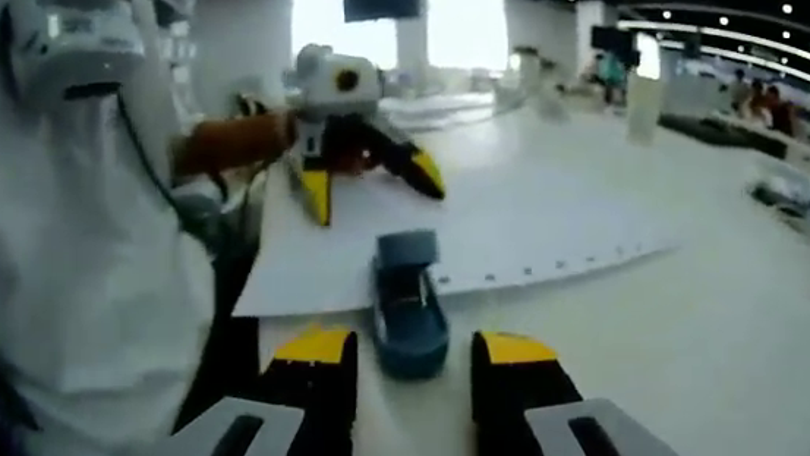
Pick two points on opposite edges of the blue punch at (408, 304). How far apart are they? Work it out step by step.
Real size ≈ 2.7 cm
Endpoints: (374, 306), (440, 304)
Size in pixels = √((440 − 374)² + (306 − 304)²) = 66 px
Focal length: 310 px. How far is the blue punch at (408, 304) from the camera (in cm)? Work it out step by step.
Distance from the camera = focal length × real size ÷ size in pixels = 310 × 2.7 ÷ 66 = 12.7 cm
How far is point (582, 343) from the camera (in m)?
0.115
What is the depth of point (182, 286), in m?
0.241
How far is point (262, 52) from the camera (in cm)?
377.4
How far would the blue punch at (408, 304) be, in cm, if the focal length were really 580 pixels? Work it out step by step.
Distance from the camera = focal length × real size ÷ size in pixels = 580 × 2.7 ÷ 66 = 23.7 cm
